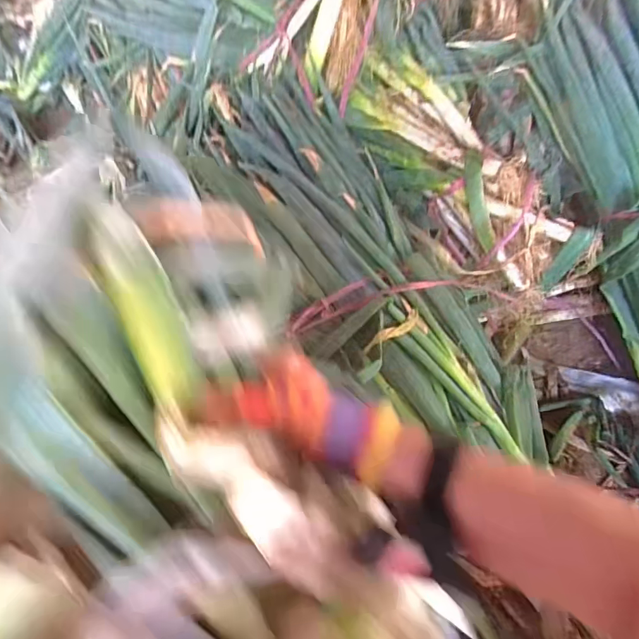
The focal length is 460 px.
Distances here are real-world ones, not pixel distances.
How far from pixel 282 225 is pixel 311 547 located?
0.499 m

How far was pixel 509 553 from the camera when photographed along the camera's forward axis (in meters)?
0.263

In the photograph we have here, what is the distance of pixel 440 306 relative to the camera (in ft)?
2.099

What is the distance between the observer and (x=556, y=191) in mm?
765

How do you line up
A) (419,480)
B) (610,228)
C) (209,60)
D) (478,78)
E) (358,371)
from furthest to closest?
(209,60) > (478,78) > (610,228) > (358,371) > (419,480)

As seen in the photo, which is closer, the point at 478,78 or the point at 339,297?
the point at 339,297

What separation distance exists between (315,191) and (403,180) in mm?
156

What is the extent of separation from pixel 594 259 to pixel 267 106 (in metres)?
0.577

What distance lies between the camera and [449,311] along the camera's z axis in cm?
64.2

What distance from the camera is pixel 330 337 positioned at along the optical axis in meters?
0.604

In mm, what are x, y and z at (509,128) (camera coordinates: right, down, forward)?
(319, -308, 784)

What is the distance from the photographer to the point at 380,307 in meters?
0.598

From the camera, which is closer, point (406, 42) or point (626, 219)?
point (626, 219)

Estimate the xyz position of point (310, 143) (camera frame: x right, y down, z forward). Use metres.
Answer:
(-0.010, -0.268, 0.763)

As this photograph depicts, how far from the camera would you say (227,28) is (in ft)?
2.958

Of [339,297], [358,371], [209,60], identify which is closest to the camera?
[358,371]

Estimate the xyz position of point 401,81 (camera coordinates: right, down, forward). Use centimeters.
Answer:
(14.1, -38.3, 80.4)

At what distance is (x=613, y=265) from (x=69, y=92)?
4.523 ft

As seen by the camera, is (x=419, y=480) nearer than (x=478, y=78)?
Yes

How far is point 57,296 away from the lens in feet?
0.933

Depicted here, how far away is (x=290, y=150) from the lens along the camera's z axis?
0.765 meters

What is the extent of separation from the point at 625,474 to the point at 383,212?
58.2cm

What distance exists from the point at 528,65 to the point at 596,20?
0.107 meters
